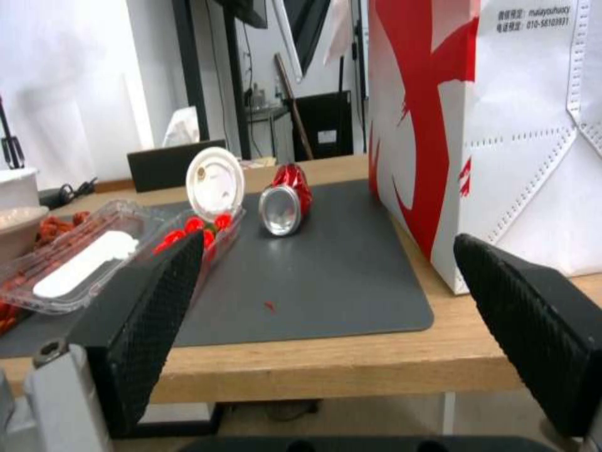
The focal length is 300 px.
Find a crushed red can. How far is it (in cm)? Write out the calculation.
Location: (285, 203)
Opposite edges: (267, 187), (307, 214)
Size in the image = √((307 - 267)² + (214 - 187)²) = 48 px
True size ≈ 6.6 cm
Depth = focal length × true size / size in the image = 300 × 6.6 / 48 = 41.2 cm
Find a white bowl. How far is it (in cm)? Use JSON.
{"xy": [19, 231], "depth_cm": 35.5}
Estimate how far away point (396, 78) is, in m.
0.317
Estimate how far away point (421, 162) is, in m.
0.290
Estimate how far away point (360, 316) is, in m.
0.254
